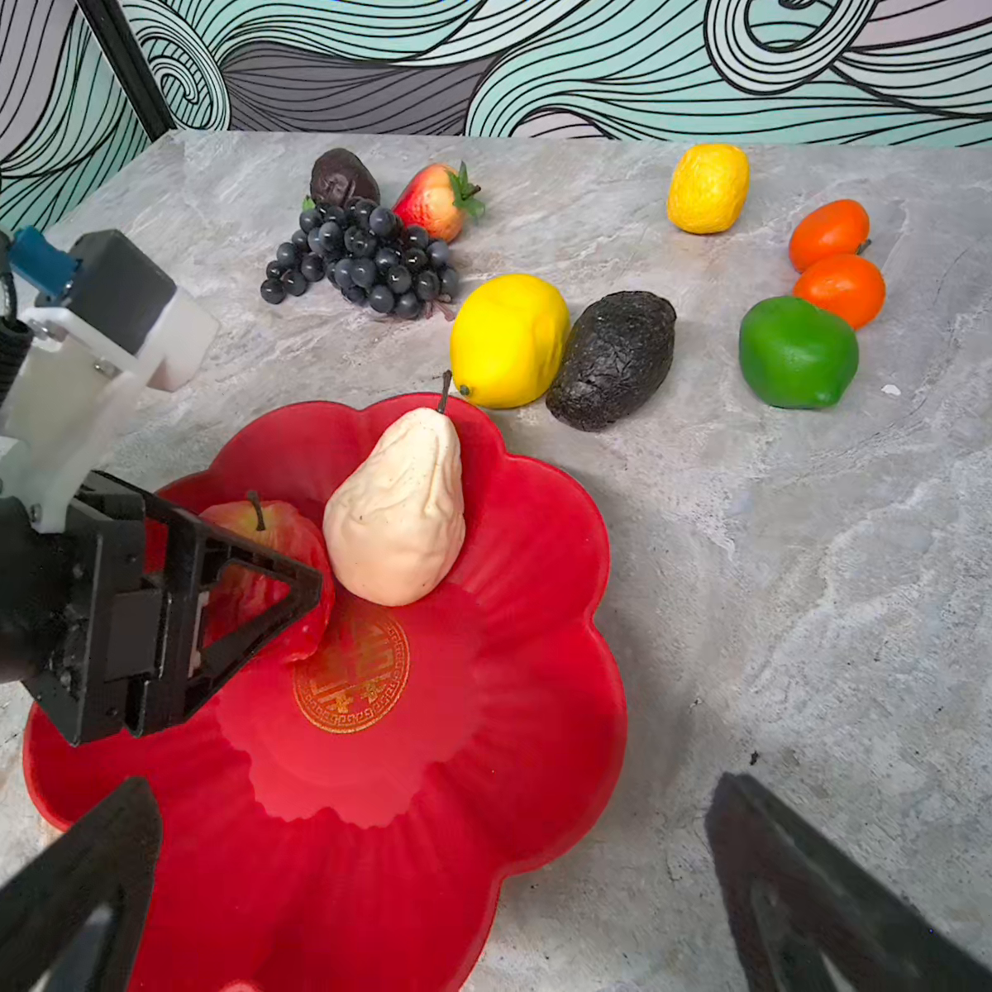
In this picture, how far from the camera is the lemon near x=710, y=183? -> 376 mm.
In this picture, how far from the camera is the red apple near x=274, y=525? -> 258 mm.
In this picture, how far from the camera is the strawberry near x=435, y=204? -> 427 mm.
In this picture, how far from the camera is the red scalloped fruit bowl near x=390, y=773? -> 243 mm.
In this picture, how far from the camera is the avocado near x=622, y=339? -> 295 mm.
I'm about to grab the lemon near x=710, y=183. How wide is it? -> 49 mm.
